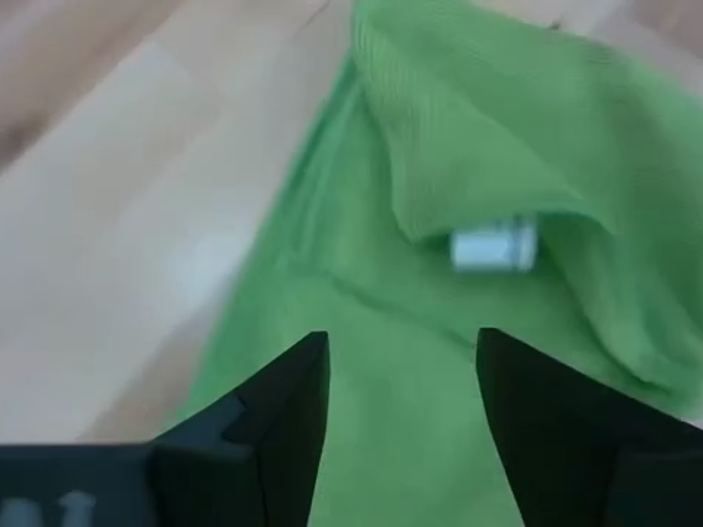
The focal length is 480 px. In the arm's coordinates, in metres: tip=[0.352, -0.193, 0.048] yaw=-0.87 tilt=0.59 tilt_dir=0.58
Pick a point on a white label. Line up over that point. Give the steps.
White label: pixel (492, 245)
Where the gripper would land: (375, 361)
Error right in the image ~ 0.034 m
Error up in the image ~ 0.036 m
Image right, in the arm's axes = (cos(yaw), sin(yaw)) = (cos(-0.87), sin(-0.87)) = (0.645, -0.764)
Image up, in the arm's axes = (-sin(yaw), cos(yaw)) = (0.764, 0.645)
Move = error right * image right + error up * image up = 0.034 * (0.645, -0.764) + 0.036 * (0.764, 0.645) = (0.049, -0.003) m
Goal = tip + move = (0.352, -0.193) + (0.049, -0.003) = (0.401, -0.196) m
Length of the move = sqrt(0.049**2 + (-0.003)**2) = 0.049 m
Lined up to begin with (within 0.02 m)? 0.049 >= 0.02, so no
